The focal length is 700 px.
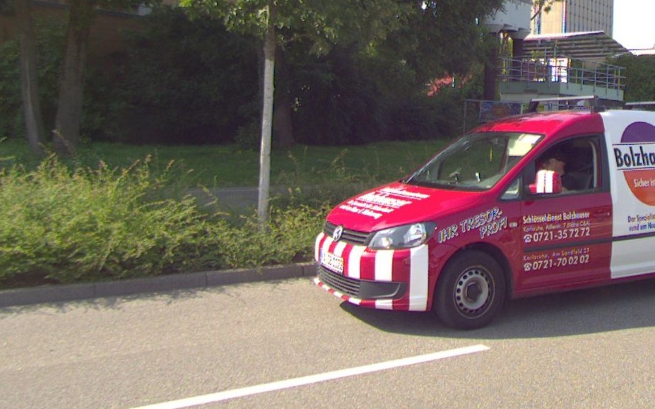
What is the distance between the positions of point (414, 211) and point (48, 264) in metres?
3.98

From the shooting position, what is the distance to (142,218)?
300 inches

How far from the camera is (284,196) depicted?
8.70 metres

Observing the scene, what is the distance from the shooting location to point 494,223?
5.48m

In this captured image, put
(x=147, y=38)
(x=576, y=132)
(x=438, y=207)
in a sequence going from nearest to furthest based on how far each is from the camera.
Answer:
(x=438, y=207), (x=576, y=132), (x=147, y=38)

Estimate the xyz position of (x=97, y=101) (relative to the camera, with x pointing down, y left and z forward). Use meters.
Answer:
(-3.24, 7.25, 23.87)

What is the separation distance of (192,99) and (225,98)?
1.15 metres

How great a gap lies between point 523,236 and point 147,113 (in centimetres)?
2229

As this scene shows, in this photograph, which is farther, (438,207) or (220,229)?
(220,229)

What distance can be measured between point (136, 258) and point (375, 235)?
9.06 feet

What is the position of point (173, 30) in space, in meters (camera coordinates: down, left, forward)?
(-5.96, 5.35, 25.65)

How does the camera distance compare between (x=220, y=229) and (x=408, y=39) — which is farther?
(x=408, y=39)

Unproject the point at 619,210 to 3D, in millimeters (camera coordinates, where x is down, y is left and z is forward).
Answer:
(69, -2613, 6002)

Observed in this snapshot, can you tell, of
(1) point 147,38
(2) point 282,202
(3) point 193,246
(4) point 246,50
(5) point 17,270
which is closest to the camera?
(5) point 17,270

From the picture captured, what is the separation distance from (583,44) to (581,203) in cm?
7076

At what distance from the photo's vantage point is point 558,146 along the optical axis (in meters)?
6.40

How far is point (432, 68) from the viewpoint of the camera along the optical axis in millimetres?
19222

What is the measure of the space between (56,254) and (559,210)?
15.1ft

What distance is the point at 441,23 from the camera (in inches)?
653

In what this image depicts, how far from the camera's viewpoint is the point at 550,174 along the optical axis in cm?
560

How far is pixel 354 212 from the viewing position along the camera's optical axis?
6.14 meters

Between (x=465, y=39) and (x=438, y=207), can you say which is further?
(x=465, y=39)

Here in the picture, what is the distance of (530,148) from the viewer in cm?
617
